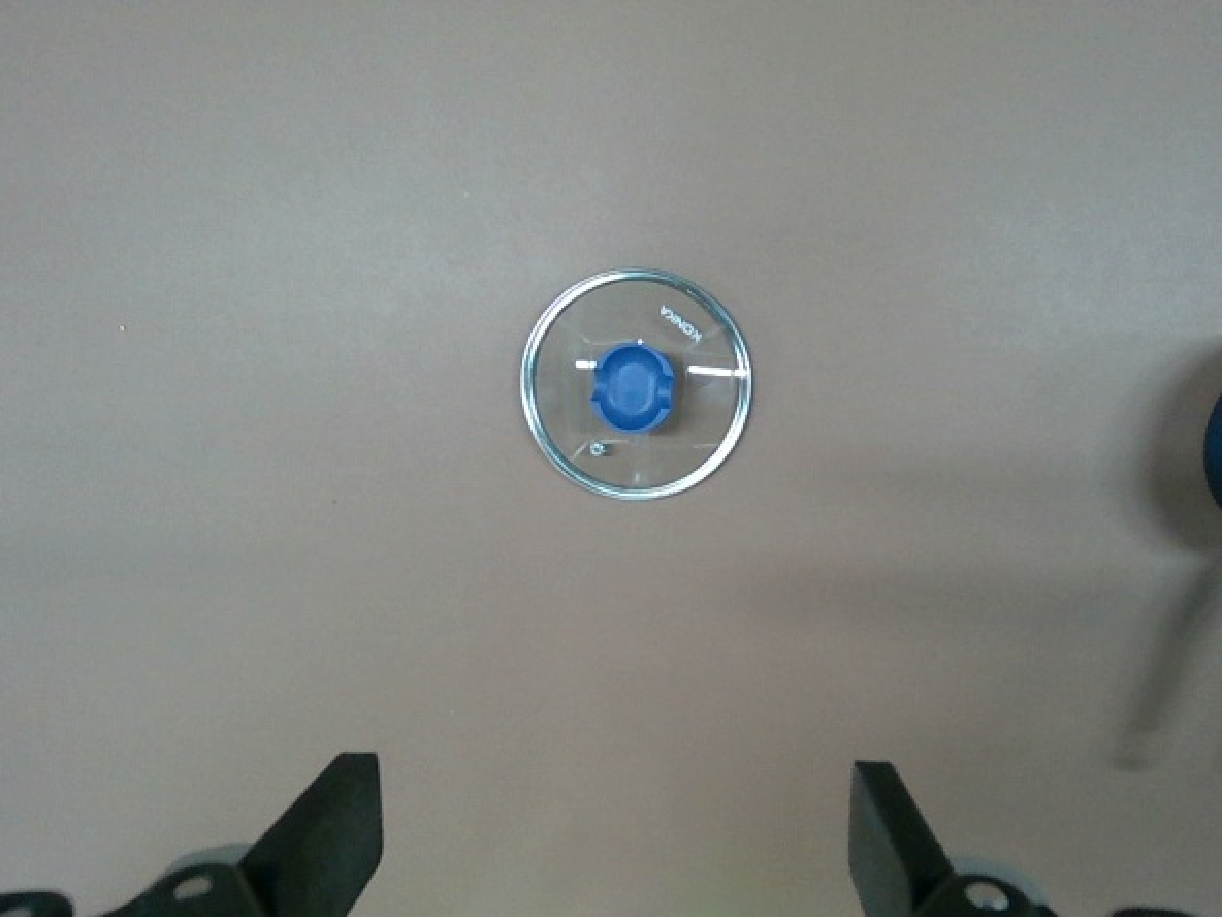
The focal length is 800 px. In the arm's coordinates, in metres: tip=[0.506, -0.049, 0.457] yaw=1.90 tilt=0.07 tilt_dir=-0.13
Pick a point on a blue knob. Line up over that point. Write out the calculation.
Blue knob: pixel (634, 376)
Going straight down, the gripper lands at: (672, 496)
Gap right in the picture ≈ -0.022 m
Gap up in the picture ≈ 0.090 m
Picture right, in the arm's axes = (cos(yaw), sin(yaw)) = (cos(1.90), sin(1.90)) = (-0.323, 0.946)
Picture up, in the arm's axes = (-sin(yaw), cos(yaw)) = (-0.946, -0.323)
Move = gap right × picture right + gap up × picture up = -0.022 × (-0.323, 0.946) + 0.090 × (-0.946, -0.323) = (-0.078, -0.050) m
New position = tip + move = (0.506, -0.049) + (-0.078, -0.050) = (0.428, -0.099) m
Length of the move = √((-0.078)² + (-0.050)²) = 0.093 m
Already lined up (within 0.02 m)? 0.093 ≥ 0.02, so no
